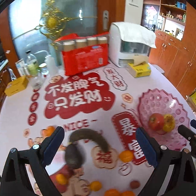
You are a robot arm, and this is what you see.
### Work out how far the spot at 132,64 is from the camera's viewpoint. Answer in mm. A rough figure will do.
about 507 millimetres

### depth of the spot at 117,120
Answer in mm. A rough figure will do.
about 335 millimetres

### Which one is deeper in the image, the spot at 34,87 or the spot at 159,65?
the spot at 159,65

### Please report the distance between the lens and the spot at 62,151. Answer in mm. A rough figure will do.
about 253 millimetres

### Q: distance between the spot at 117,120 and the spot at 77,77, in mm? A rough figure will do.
about 326 millimetres

